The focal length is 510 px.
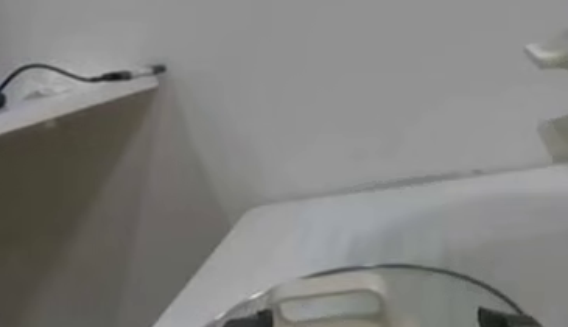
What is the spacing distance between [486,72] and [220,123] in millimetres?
372

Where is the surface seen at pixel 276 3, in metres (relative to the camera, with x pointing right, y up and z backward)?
(-0.007, 0.206, -0.687)

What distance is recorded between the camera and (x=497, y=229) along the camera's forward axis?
506 millimetres

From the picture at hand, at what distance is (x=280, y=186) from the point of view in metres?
0.76

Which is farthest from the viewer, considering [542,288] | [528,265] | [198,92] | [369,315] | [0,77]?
[0,77]

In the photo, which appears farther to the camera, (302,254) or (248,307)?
(302,254)

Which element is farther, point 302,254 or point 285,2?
point 285,2

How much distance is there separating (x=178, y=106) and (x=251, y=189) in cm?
15.6

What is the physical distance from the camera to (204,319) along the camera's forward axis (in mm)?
472

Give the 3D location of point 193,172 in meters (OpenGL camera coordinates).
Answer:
(-0.131, -0.014, -0.784)

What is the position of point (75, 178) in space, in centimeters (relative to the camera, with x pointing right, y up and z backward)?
(-31.9, -2.5, -83.8)

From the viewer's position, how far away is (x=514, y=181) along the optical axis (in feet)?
2.04

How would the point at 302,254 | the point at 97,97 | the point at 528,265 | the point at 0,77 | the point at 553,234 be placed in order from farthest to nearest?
the point at 0,77 → the point at 97,97 → the point at 302,254 → the point at 553,234 → the point at 528,265

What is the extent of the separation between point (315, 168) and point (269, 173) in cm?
6.7

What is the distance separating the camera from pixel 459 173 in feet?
2.24

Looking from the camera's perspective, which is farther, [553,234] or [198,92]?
[198,92]

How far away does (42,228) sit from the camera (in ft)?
2.89

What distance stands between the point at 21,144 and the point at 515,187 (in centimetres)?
73.0

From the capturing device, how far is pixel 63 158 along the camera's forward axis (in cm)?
83.3

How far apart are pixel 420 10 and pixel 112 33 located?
1.391 ft

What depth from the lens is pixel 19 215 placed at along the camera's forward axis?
885 millimetres

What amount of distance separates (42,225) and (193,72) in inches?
14.80

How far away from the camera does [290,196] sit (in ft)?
2.48
